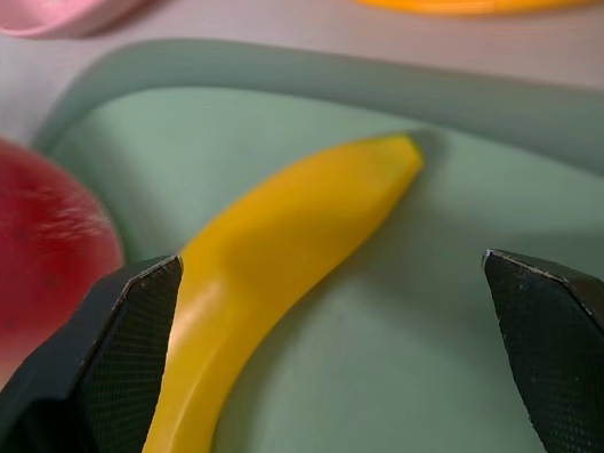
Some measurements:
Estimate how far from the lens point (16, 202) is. Depth: 14.7 cm.
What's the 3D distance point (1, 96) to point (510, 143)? Approximately 26.2 cm.
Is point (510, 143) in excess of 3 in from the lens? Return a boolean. true
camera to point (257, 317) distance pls Close to 12.9 cm.
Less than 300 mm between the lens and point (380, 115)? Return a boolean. true
